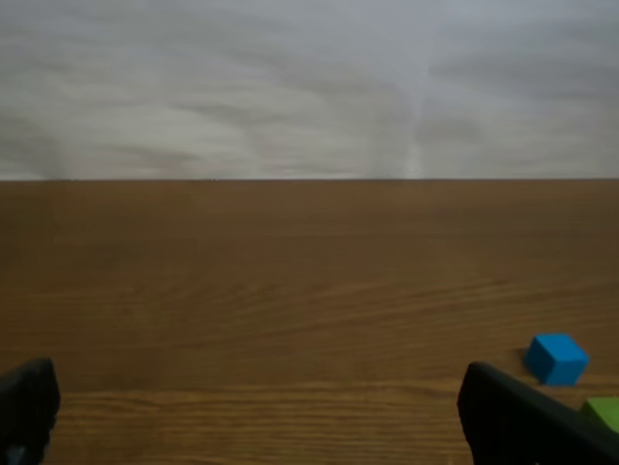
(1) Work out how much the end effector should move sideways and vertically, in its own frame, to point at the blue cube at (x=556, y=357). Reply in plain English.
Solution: You'd move 211 mm right and 143 mm down.
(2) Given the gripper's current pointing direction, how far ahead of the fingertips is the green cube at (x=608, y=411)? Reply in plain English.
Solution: About 132 mm.
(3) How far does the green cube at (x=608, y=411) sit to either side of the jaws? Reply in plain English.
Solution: It comes to 220 mm right.
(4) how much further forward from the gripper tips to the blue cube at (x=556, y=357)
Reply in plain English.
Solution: Roughly 175 mm.
